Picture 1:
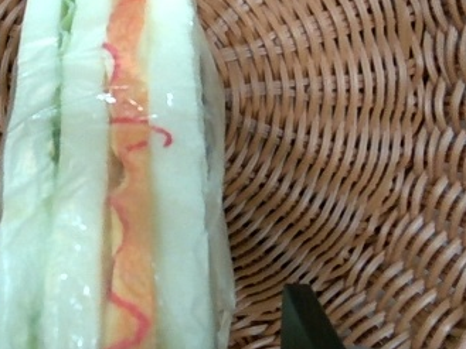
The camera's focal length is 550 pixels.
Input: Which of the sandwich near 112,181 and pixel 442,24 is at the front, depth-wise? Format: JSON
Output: {"value": "sandwich near 112,181"}
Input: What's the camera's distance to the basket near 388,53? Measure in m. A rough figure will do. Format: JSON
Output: {"value_m": 0.20}
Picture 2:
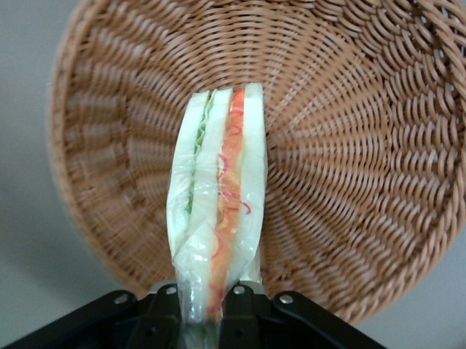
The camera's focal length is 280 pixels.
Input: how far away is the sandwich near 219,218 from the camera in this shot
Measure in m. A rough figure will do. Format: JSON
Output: {"value_m": 0.14}
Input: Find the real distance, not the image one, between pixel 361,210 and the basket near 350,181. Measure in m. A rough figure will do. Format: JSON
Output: {"value_m": 0.03}
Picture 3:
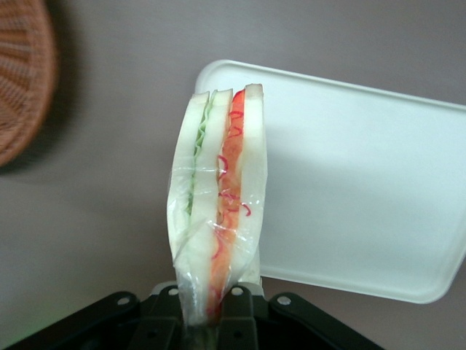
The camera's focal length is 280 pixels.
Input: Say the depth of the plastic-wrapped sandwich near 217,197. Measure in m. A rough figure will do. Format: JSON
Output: {"value_m": 0.14}
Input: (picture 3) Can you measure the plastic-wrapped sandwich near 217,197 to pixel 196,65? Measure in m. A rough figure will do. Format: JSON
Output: {"value_m": 0.23}
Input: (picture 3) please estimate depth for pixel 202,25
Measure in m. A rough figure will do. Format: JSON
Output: {"value_m": 0.31}
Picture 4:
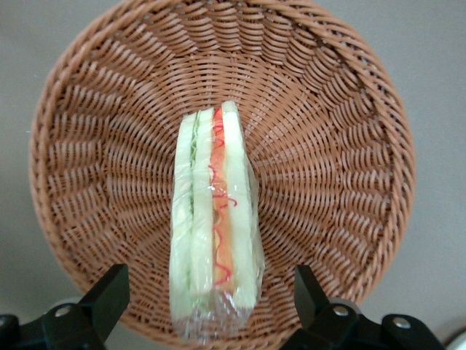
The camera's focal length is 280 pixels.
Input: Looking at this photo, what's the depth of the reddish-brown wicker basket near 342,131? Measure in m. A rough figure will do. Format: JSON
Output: {"value_m": 0.23}
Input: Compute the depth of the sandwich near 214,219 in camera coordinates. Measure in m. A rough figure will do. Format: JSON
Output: {"value_m": 0.17}
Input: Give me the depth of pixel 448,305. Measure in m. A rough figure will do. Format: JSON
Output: {"value_m": 0.28}
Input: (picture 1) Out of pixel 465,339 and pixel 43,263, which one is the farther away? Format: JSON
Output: {"value": "pixel 465,339"}
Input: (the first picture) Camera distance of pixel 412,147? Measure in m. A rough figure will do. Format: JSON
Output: {"value_m": 0.22}
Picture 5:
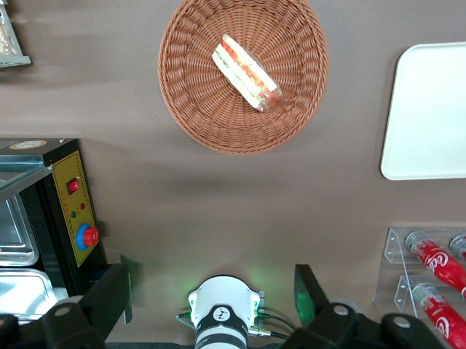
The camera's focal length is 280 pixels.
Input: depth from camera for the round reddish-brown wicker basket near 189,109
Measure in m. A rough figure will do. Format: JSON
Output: {"value_m": 0.54}
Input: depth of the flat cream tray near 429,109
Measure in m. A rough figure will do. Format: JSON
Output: {"value_m": 0.55}
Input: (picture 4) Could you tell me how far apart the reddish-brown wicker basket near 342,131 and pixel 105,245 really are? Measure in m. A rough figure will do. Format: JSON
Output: {"value_m": 0.23}
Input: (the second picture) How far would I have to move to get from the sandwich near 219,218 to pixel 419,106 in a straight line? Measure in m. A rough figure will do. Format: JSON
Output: {"value_m": 0.16}
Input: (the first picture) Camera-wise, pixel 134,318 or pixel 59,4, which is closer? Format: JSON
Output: {"value": "pixel 134,318"}
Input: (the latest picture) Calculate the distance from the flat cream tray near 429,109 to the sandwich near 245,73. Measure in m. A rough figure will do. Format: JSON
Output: {"value_m": 0.38}
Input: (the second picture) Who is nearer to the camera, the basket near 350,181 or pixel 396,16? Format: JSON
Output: {"value": "pixel 396,16"}
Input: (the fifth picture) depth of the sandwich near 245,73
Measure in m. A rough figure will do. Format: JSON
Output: {"value_m": 0.45}
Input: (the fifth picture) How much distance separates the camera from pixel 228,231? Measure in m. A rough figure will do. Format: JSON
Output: {"value_m": 0.67}
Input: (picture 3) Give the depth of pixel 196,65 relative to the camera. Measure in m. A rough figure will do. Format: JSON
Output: {"value_m": 0.32}
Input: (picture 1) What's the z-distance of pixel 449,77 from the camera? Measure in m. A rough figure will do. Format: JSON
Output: {"value_m": 0.20}
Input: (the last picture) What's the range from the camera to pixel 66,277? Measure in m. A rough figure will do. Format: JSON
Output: {"value_m": 0.57}
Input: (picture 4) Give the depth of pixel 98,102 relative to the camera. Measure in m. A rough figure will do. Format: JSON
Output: {"value_m": 0.23}
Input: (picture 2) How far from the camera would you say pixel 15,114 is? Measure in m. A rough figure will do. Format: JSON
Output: {"value_m": 0.26}
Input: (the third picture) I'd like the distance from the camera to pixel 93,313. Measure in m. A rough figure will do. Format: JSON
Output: {"value_m": 0.10}
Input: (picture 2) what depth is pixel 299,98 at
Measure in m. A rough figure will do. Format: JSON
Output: {"value_m": 0.21}
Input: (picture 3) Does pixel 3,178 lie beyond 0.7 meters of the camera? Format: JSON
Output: {"value": false}
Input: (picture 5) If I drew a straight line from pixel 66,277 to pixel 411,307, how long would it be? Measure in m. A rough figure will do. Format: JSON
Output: {"value_m": 0.81}
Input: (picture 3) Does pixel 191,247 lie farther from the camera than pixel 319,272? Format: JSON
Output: {"value": false}
